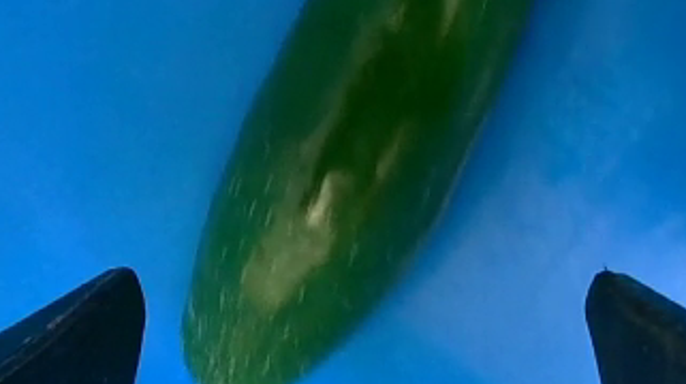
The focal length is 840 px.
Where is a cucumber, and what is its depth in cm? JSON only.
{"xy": [381, 77], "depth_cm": 16.4}
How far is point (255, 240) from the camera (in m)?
0.180
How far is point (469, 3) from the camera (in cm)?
15.8
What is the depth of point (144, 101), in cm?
16.0
